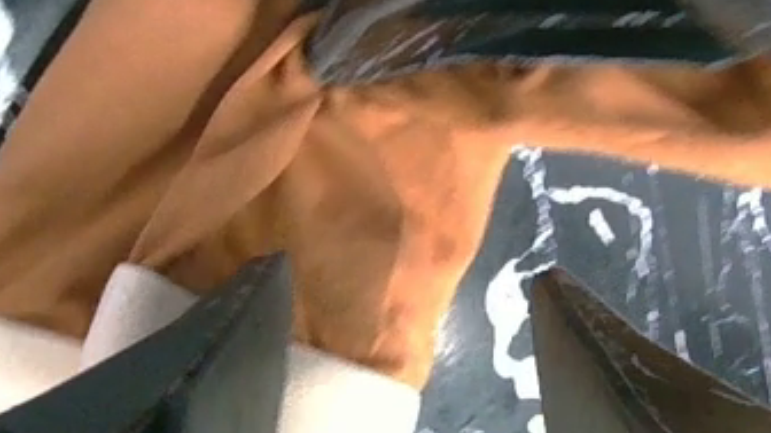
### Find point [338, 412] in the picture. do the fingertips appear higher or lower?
higher

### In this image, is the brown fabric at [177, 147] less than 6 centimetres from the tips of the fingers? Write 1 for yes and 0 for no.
1

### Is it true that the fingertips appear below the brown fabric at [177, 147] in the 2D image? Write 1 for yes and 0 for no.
1

